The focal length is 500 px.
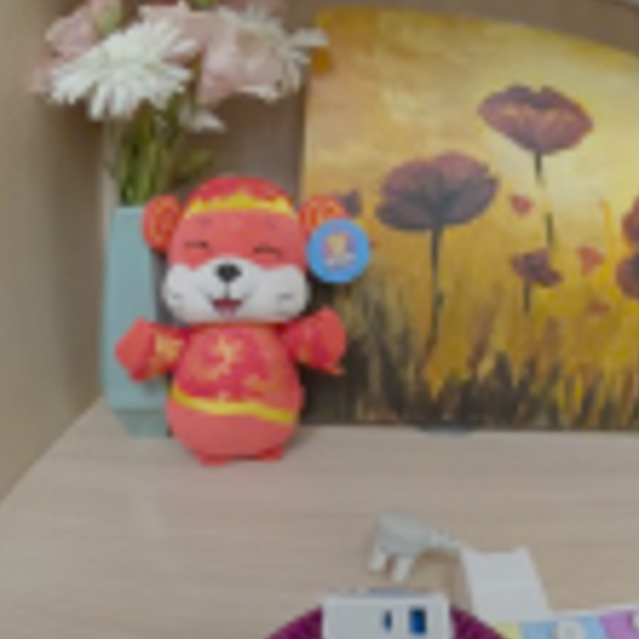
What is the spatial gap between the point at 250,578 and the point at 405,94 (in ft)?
1.325

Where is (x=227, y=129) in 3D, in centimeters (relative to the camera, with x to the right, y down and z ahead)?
(-9.2, -18.9, 46.4)

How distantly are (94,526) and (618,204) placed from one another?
1.691ft

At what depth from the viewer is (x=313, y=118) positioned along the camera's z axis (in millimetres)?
429

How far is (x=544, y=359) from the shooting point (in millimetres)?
423

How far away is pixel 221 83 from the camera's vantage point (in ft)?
1.211

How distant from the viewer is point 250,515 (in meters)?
0.323

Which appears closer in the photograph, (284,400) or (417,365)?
(284,400)

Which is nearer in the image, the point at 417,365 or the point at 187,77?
the point at 187,77

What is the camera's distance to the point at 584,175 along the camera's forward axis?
1.340 ft

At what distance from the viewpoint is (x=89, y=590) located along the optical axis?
245 mm

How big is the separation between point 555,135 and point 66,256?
18.78 inches

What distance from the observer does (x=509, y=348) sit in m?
0.425

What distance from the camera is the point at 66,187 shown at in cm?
44.4

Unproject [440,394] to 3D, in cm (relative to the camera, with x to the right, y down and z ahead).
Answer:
(10.7, 6.4, 43.4)

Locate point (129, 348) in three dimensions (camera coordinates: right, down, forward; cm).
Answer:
(-14.7, 1.7, 37.0)

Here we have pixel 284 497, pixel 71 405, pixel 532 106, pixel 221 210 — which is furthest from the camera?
pixel 71 405

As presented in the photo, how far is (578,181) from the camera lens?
40.9 cm

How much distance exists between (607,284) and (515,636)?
1.141 feet

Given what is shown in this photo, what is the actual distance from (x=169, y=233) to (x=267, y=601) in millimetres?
279

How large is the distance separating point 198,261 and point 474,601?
288 millimetres

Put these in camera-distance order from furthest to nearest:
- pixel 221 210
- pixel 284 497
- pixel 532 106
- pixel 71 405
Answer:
pixel 71 405 → pixel 532 106 → pixel 221 210 → pixel 284 497
